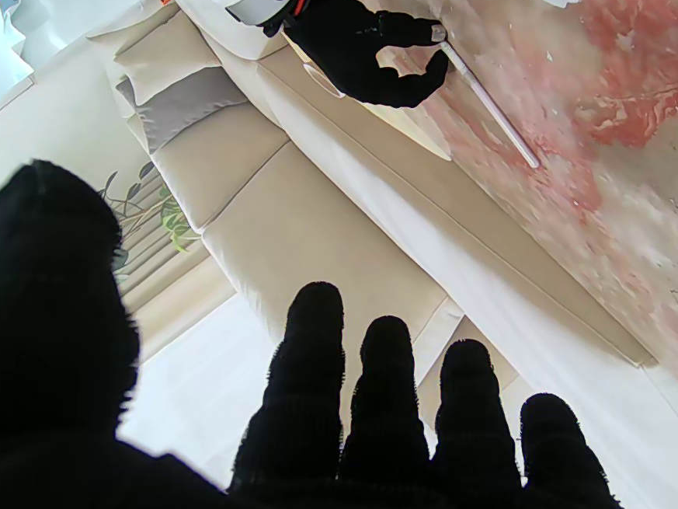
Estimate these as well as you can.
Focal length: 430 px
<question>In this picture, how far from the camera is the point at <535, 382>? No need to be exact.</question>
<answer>18 inches</answer>
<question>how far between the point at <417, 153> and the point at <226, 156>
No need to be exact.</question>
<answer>13 inches</answer>
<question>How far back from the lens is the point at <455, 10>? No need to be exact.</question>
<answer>13 inches</answer>
